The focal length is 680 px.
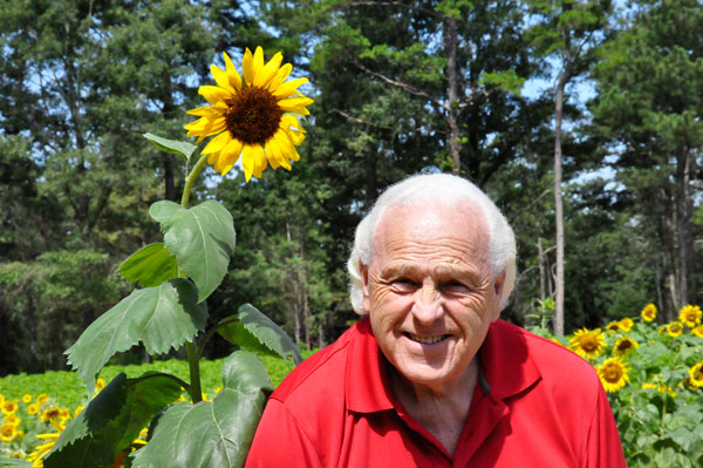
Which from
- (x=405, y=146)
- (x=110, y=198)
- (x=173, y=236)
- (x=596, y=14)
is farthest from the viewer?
(x=110, y=198)

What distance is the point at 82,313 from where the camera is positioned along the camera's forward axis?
27359 millimetres

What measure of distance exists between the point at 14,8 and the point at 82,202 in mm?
6675

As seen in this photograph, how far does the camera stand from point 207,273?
5.32ft

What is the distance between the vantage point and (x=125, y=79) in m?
20.4

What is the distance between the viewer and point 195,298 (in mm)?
1733

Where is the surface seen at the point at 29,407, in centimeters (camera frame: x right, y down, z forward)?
(-202, 109, 425)

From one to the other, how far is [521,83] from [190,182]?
58.1ft

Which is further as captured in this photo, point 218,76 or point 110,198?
point 110,198

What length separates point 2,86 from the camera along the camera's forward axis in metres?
24.1

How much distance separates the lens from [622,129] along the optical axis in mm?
25125

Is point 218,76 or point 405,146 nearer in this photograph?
point 218,76

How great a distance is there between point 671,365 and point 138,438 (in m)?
3.14

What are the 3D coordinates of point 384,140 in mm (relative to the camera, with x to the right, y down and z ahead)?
(1126, -3161, 22781)

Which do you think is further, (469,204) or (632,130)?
(632,130)

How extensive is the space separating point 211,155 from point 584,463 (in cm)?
130

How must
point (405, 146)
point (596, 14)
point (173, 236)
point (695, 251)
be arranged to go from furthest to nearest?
point (695, 251) → point (405, 146) → point (596, 14) → point (173, 236)

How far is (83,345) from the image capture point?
1633 mm

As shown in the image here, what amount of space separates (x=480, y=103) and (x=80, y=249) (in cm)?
1432

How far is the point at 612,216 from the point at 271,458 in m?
33.4

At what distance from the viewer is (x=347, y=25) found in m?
20.6

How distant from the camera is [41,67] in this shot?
77.4ft

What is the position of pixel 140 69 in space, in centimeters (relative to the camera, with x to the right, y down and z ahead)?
(-640, -496, 2044)
